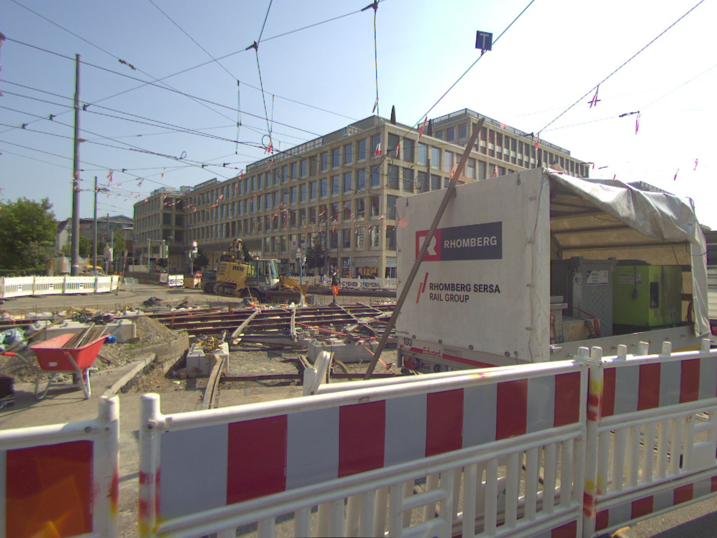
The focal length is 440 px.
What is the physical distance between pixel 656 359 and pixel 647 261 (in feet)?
6.12

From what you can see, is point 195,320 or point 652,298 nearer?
point 652,298

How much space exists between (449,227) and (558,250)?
3797 mm

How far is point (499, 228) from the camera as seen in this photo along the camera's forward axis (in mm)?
4290

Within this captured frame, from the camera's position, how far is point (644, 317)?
5626mm

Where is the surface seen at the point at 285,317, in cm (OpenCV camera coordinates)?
(-253, 161, 1510)

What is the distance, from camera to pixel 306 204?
66.8m

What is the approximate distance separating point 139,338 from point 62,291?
20.6 metres

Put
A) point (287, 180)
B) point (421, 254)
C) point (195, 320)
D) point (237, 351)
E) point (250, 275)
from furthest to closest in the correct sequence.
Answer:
point (287, 180), point (250, 275), point (195, 320), point (237, 351), point (421, 254)

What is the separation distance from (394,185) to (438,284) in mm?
52739

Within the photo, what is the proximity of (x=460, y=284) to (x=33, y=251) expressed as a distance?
52.1 m

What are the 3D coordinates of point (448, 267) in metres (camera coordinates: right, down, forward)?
(0.98, -0.01, 4.86)

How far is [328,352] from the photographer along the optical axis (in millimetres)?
10078

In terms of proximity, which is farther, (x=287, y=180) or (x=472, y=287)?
(x=287, y=180)

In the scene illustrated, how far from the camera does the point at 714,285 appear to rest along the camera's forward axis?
830 cm

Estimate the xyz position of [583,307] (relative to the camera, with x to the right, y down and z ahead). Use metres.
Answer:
(2.63, 0.44, 5.25)

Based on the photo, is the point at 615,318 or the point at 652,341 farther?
the point at 615,318

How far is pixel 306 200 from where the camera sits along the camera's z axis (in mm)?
67167

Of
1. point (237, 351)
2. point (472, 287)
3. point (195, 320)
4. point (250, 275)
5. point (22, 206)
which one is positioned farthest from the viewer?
point (22, 206)

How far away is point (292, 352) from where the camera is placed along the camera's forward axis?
36.5ft

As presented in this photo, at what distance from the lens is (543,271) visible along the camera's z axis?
5433 millimetres

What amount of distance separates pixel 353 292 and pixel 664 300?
117 feet

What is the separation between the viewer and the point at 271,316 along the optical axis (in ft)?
54.8
